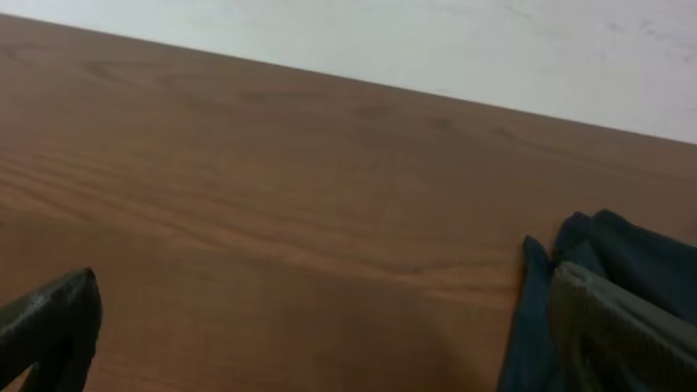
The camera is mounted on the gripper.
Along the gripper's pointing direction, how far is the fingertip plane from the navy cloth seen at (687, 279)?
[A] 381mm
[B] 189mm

[B] 189mm

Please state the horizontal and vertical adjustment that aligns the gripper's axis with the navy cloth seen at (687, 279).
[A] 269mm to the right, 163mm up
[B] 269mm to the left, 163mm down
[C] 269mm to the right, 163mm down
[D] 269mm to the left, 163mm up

[C] 269mm to the right, 163mm down

